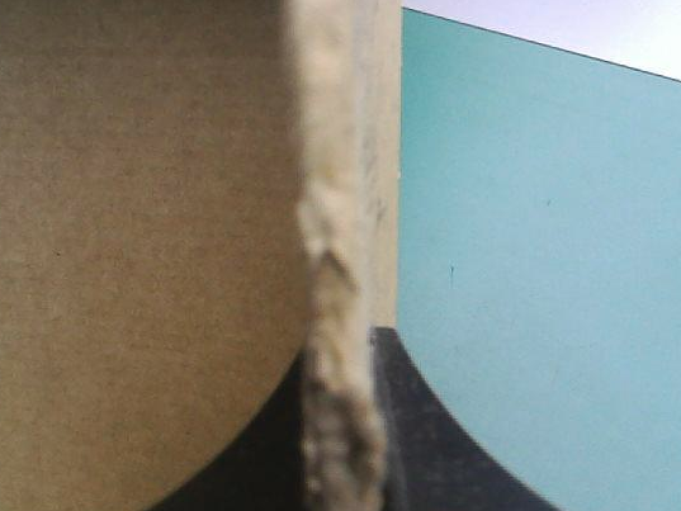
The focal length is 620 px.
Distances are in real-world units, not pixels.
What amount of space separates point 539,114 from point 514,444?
244 millimetres

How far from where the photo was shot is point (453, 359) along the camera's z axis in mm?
425

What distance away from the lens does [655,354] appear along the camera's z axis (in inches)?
16.21

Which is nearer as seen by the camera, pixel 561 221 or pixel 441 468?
pixel 441 468

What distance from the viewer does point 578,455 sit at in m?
0.396

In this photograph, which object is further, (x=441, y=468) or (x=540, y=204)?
(x=540, y=204)

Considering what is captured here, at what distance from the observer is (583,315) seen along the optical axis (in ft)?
1.398

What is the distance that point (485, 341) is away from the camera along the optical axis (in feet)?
1.400

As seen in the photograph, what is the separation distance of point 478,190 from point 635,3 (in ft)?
0.698

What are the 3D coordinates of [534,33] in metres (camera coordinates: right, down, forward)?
(0.159, -0.182, 0.504)

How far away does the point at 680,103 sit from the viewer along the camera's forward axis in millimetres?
471

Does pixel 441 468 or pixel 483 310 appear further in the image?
pixel 483 310

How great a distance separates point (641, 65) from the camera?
18.93 inches

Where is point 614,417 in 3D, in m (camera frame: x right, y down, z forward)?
(0.171, 0.101, 0.401)

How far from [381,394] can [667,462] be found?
366mm

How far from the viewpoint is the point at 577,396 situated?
40.9 centimetres

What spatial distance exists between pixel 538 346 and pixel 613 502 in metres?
0.098
